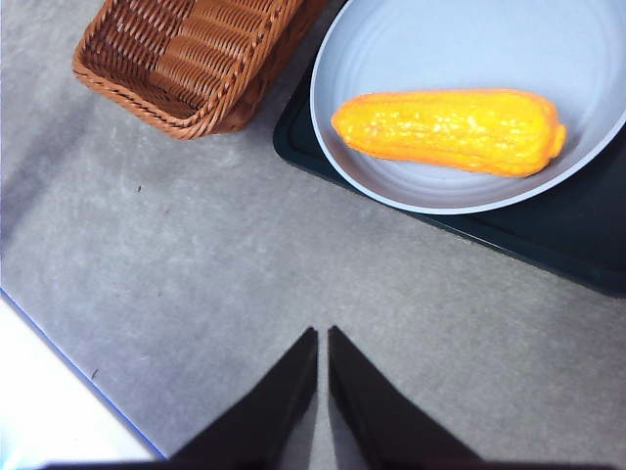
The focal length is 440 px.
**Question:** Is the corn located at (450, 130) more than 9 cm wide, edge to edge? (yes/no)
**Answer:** no

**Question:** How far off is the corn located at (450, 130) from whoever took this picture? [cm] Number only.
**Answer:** 24.4

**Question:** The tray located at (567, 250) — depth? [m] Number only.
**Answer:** 0.240

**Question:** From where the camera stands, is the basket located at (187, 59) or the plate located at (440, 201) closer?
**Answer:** plate

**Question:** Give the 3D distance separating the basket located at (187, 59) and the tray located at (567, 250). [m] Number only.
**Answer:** 0.346

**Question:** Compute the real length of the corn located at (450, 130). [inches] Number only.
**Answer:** 5.2

